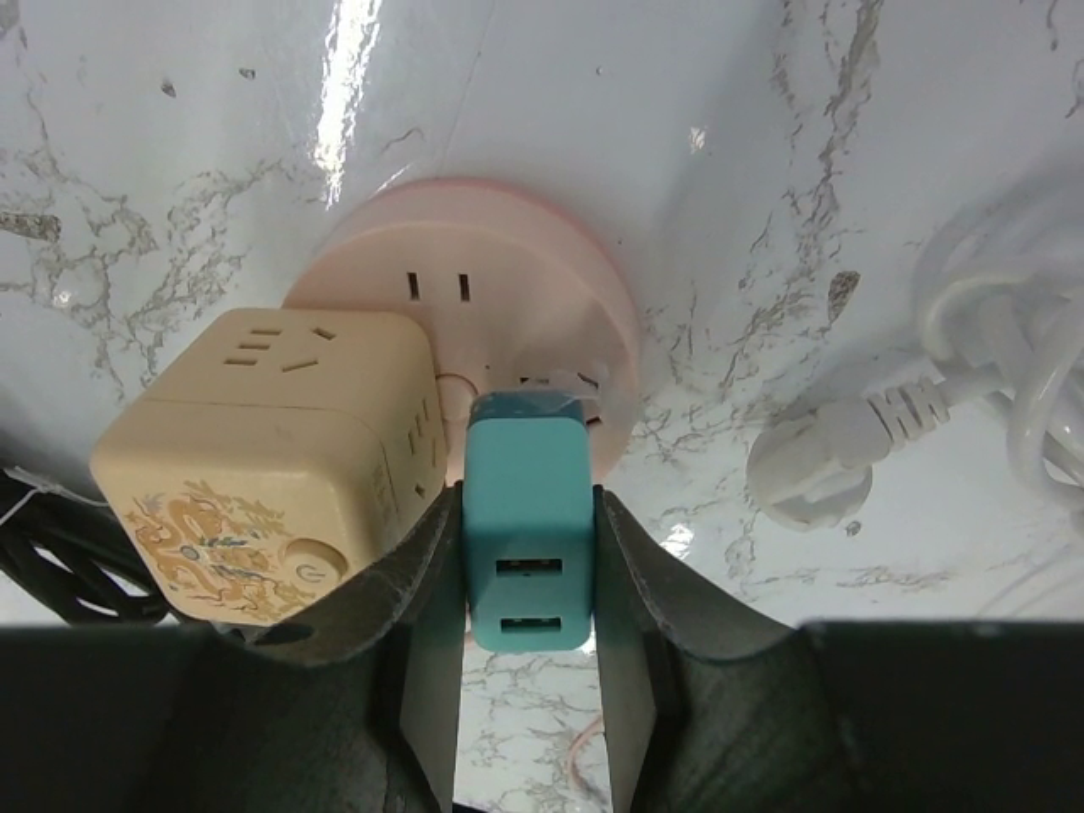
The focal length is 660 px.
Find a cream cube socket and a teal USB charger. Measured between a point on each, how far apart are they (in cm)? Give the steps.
Cream cube socket: pixel (280, 458), depth ~ 12.2 cm
Teal USB charger: pixel (529, 503), depth ~ 12.8 cm
Offset across the image ~ 4.7 cm
Depth offset = 12.8 - 12.2 = 0.6 cm
Total distance = sqrt(offset across the image**2 + depth offset**2) = sqrt(4.7**2 + 0.6**2) = 4.7 cm
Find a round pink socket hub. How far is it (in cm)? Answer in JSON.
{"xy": [517, 297], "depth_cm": 16.0}
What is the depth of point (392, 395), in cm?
14.4
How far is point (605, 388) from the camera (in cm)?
17.4
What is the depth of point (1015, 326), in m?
0.156
